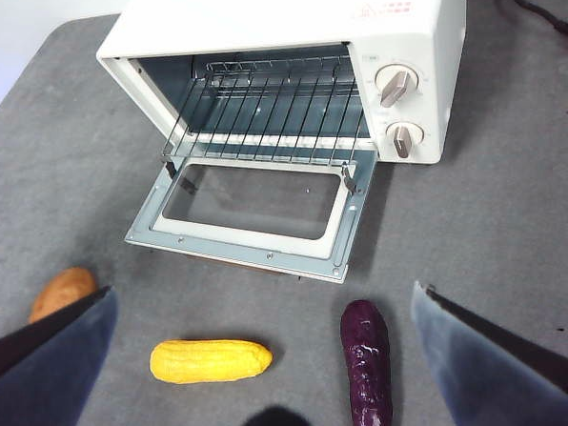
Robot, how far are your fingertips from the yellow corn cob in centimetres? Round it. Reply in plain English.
Straight-line range from the fingertips to the yellow corn cob: 33 centimetres.
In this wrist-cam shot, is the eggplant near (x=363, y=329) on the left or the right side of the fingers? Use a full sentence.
Relative to my fingers, the eggplant is on my right.
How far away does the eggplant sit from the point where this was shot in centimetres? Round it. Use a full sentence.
In this image, the depth of the eggplant is roughly 40 centimetres.
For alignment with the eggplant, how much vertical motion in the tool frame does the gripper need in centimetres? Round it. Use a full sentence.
In the gripper's frame, the eggplant sits relative to its pointing line, up or down, at 17 centimetres down.
